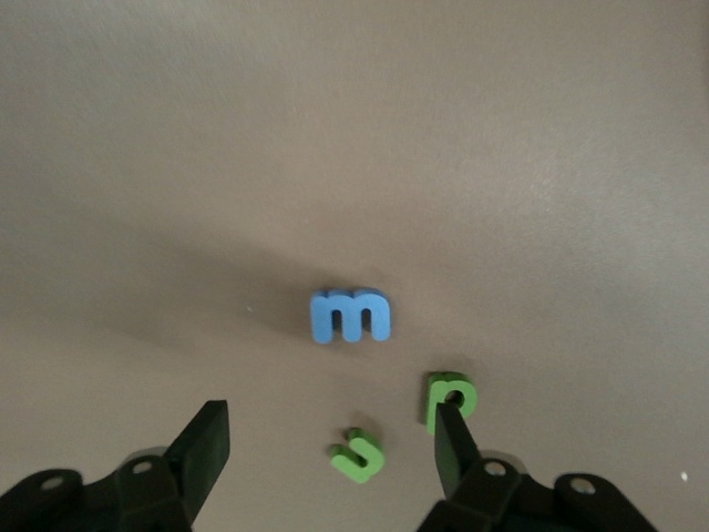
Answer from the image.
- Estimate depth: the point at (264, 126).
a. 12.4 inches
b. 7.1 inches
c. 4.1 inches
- b.
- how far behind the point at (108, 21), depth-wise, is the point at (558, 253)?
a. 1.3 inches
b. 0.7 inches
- a.
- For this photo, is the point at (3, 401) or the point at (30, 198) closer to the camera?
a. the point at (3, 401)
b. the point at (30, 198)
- b.
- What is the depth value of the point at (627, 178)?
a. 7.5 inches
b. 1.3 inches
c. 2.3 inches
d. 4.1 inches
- a.
